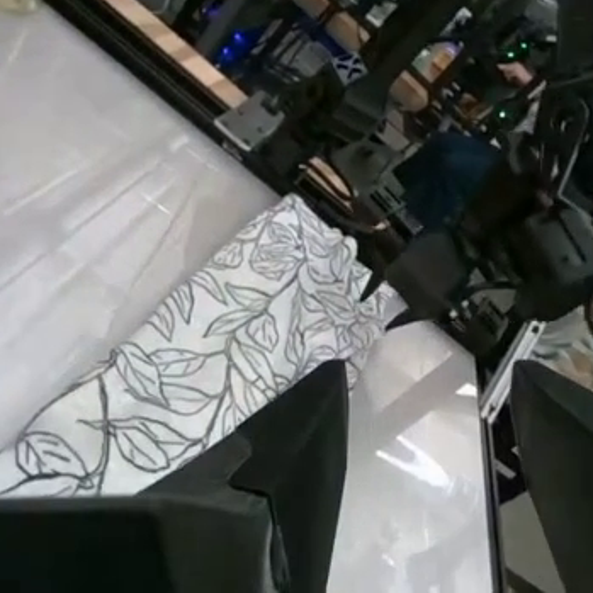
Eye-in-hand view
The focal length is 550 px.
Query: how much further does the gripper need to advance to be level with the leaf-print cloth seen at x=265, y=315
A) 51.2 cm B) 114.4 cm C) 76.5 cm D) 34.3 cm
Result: D
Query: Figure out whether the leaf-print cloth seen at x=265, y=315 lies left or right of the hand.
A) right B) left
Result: B
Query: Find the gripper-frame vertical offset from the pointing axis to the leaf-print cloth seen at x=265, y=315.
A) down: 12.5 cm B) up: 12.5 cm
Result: A
